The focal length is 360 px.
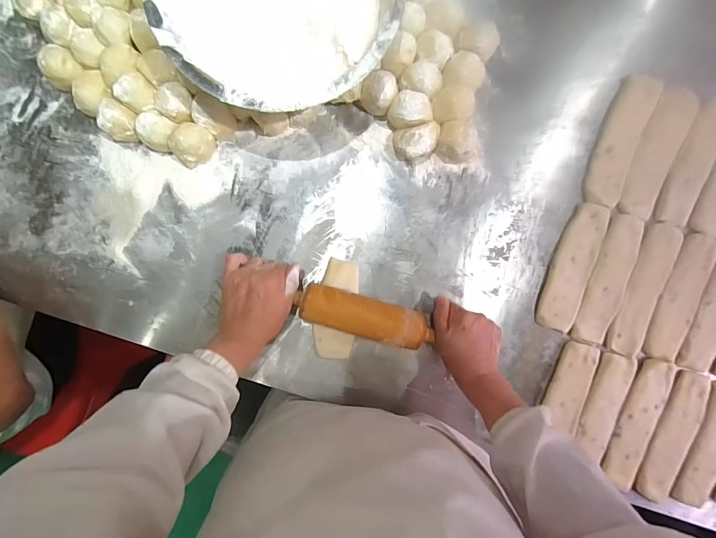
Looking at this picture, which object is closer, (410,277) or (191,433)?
(191,433)

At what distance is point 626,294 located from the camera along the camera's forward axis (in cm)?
53.5

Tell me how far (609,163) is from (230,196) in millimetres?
553

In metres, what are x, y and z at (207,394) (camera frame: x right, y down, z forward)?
(-0.156, 0.131, 0.378)

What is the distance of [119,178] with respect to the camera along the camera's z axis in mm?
517

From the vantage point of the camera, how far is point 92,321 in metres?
0.528

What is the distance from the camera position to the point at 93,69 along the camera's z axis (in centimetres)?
48.7

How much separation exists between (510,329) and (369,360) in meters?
0.215

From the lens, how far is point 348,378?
0.532 metres

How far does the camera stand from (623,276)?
1.754 ft

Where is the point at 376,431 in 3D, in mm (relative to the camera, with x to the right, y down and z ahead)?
(20, 176, 394)

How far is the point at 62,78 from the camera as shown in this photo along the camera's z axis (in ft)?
1.574

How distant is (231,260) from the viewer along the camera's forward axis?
0.486 m

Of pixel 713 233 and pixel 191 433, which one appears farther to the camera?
pixel 713 233

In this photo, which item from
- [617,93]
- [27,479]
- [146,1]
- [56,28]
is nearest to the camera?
[27,479]

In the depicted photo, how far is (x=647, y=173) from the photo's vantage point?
531 mm

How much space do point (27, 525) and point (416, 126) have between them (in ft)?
1.715

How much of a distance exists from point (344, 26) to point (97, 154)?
38.9 centimetres

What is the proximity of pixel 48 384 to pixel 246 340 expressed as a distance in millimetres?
546

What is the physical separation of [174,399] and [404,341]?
0.893ft

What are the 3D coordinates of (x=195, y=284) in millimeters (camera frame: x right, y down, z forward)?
(-235, 22, 525)

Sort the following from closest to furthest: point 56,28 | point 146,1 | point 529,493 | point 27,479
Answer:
point 27,479 → point 529,493 → point 146,1 → point 56,28

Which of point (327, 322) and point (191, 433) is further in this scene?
point (327, 322)
